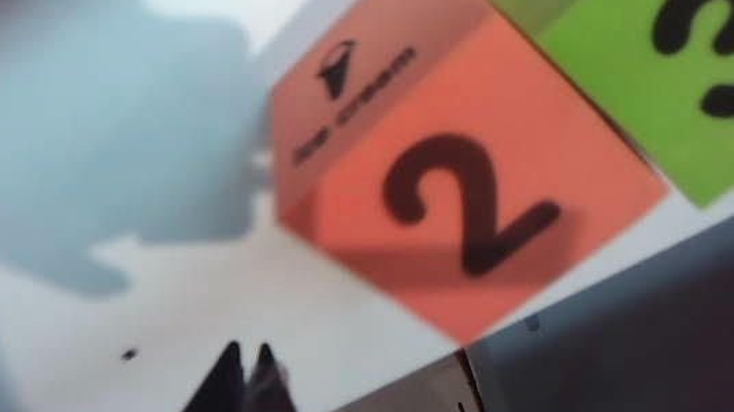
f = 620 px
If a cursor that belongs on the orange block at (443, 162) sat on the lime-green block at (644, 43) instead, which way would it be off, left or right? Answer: right
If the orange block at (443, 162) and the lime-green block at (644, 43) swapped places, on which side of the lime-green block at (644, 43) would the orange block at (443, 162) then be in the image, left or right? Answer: right
